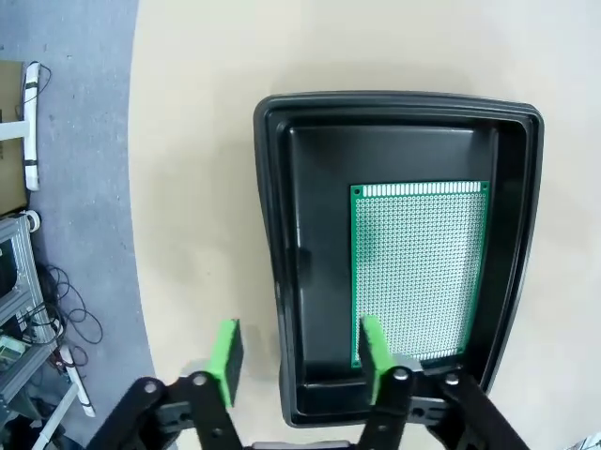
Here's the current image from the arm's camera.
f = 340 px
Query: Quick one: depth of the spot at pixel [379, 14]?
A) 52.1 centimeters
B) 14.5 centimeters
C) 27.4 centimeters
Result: B) 14.5 centimeters
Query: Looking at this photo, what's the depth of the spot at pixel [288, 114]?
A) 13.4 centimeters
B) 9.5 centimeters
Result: A) 13.4 centimeters
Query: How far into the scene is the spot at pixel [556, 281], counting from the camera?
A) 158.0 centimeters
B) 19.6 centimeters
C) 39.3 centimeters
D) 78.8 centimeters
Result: B) 19.6 centimeters
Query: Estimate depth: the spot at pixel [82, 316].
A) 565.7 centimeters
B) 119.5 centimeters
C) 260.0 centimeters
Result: B) 119.5 centimeters
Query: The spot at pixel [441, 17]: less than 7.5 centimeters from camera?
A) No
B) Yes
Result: A) No
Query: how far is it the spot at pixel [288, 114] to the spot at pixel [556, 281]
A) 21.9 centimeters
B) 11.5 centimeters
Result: A) 21.9 centimeters
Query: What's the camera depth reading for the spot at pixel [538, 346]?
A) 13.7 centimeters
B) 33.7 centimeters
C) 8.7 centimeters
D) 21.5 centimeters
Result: D) 21.5 centimeters
